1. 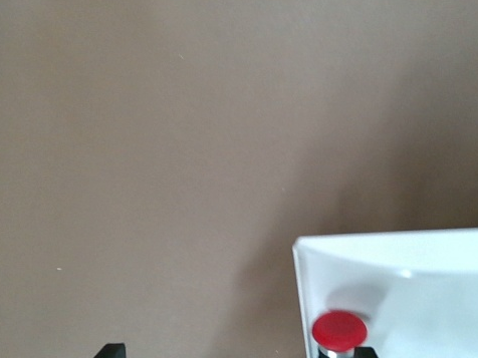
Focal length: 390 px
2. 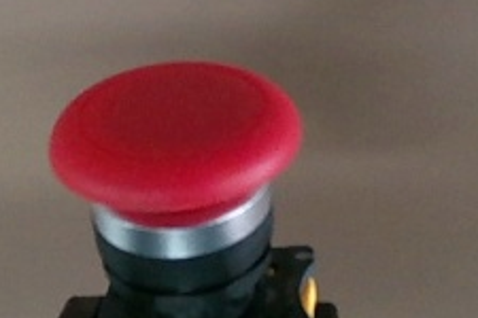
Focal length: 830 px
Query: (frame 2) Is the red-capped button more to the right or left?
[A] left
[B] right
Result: [A]
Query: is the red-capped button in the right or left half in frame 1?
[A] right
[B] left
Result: [A]
